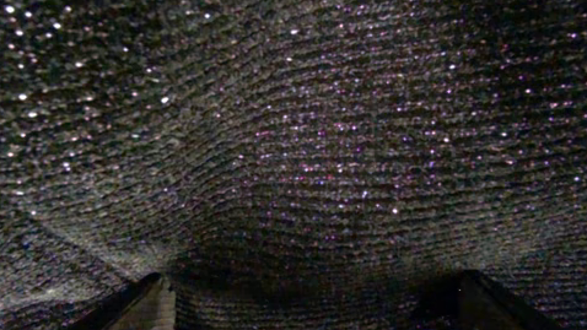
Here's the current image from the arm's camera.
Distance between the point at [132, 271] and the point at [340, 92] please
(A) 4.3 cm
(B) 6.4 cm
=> B
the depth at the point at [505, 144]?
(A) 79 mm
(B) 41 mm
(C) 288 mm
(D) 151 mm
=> A
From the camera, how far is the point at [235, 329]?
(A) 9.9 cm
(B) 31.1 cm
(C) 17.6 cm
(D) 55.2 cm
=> A
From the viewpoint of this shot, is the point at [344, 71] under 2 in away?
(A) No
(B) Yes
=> A
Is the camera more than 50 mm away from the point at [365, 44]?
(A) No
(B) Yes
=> B
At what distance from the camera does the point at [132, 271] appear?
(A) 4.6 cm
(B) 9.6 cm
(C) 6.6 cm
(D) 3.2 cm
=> B
